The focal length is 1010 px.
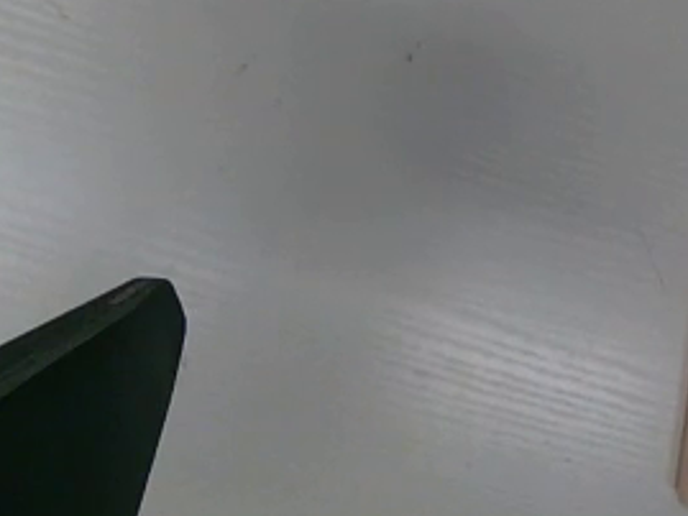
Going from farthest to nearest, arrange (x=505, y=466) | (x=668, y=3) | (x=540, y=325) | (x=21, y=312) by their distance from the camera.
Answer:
(x=505, y=466) > (x=540, y=325) > (x=21, y=312) > (x=668, y=3)

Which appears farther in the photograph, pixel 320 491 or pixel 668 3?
pixel 320 491

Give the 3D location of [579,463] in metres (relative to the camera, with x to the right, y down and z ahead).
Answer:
(0.090, 0.078, 0.378)

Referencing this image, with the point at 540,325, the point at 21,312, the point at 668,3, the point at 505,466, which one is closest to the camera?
the point at 668,3

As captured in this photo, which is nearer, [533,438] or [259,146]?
[259,146]

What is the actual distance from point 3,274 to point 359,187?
111 millimetres

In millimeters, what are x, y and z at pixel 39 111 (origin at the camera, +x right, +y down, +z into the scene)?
(-87, -43, 304)

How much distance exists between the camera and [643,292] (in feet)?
1.149

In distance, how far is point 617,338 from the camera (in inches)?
14.06

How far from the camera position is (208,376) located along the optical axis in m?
0.346

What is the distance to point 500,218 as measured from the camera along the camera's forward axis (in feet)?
1.091

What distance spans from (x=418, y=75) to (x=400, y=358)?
0.329 feet

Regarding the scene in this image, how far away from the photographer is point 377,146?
0.318 m

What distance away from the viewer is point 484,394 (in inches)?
14.19

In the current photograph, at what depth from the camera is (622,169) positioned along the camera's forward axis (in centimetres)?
33.0

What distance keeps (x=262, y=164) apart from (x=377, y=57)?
1.92 inches

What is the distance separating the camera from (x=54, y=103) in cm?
30.4

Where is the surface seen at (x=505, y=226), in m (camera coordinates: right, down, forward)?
(0.054, -0.011, 0.334)

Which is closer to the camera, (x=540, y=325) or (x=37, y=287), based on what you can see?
(x=37, y=287)

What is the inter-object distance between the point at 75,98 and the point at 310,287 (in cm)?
9.4

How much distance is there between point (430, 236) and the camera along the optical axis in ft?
1.092

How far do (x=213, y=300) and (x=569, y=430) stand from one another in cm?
14.0

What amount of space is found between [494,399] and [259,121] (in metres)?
0.132
